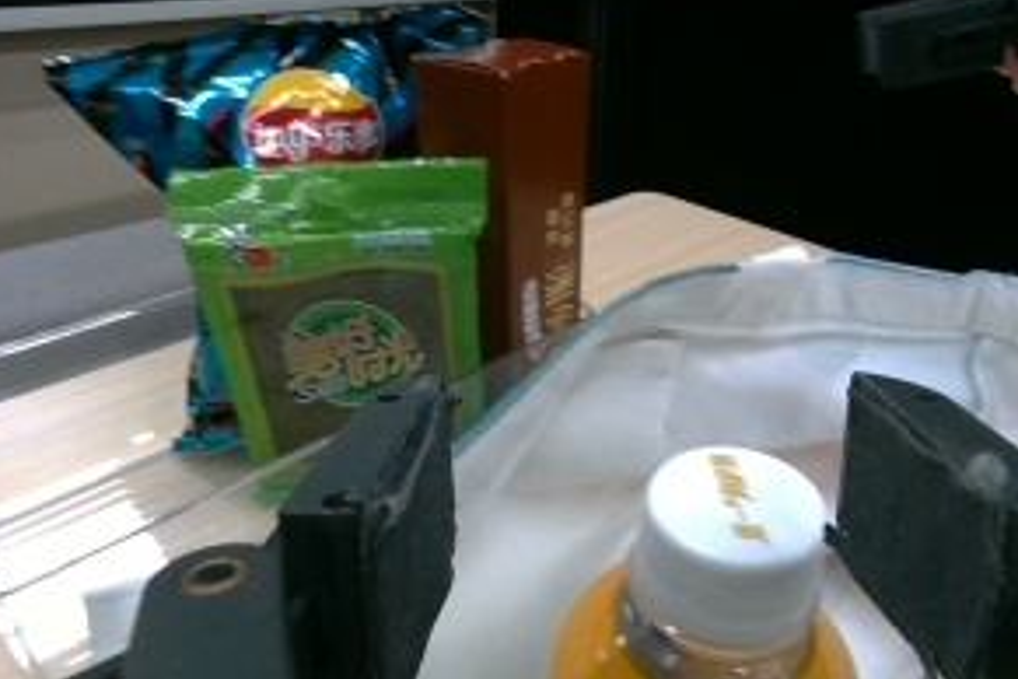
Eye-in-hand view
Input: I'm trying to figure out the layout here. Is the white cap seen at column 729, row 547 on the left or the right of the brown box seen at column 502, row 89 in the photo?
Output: Right.
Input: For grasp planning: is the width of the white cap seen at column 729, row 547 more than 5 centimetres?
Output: No.
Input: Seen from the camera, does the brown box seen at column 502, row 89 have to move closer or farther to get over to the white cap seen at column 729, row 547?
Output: Closer.
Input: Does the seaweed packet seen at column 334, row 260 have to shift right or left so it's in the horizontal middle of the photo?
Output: Right.
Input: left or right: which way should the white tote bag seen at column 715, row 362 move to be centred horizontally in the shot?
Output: Left.
